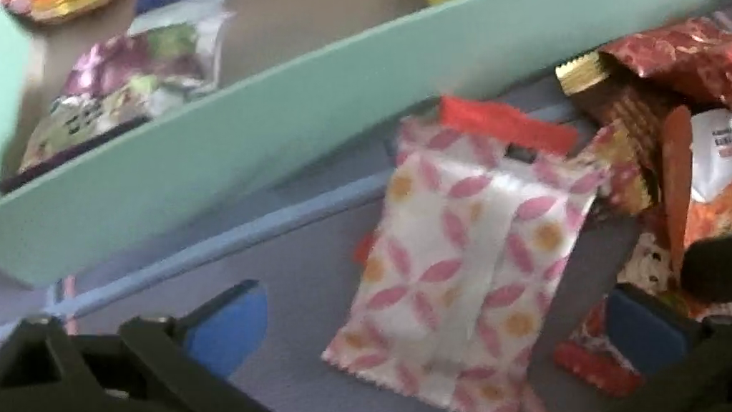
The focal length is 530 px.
Tell me if the pink-and-white packet is wider than 3cm. (yes/no) Answer: yes
how far is it the tray at (300, 99) to the pink-and-white packet at (465, 264)
No need to be exact. Tell me briefly. Answer: roughly 7cm
